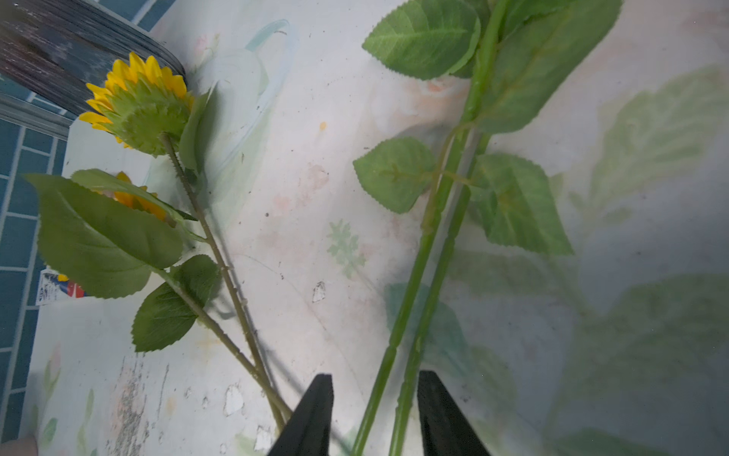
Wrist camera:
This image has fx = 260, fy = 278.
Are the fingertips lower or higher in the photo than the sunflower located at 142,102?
Lower.
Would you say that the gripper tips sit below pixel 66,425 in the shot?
No.
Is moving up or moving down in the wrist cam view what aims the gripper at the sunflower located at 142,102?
Up.
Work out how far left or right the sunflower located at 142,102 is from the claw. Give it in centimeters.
Left: 19 centimeters.
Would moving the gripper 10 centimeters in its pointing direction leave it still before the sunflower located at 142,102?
Yes.
